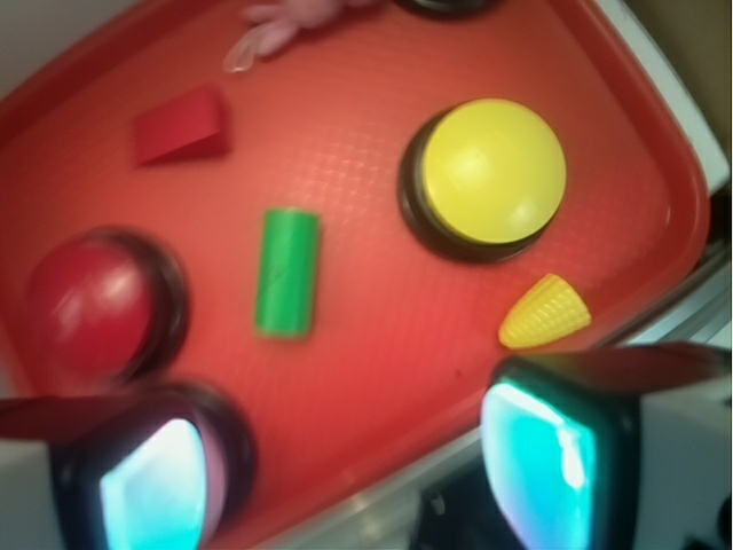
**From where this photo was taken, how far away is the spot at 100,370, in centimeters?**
18.7 cm.

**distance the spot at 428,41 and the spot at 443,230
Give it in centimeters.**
12.3 cm.

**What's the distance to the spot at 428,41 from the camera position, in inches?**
8.6 in.

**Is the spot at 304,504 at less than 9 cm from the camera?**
No.

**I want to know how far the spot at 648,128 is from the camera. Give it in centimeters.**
21.1 cm.

